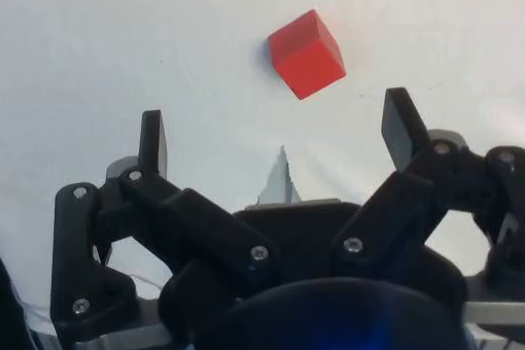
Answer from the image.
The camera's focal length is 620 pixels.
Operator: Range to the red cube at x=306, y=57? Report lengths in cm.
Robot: 55.1
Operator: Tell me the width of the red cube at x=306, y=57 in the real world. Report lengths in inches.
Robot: 2.3
